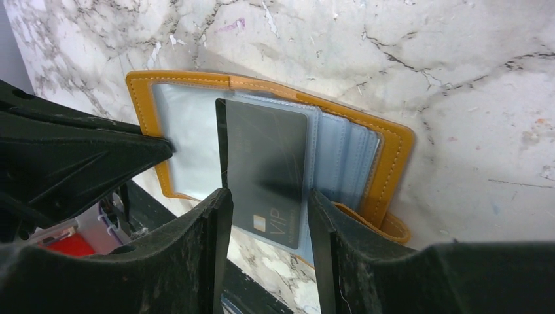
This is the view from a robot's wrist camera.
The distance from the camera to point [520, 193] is 9.8 cm.
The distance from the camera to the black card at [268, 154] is 15.4 cm.
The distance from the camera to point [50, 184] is 16.1 cm.
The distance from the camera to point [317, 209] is 11.4 cm.
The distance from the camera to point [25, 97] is 15.3 cm.
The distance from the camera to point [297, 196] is 15.6 cm.
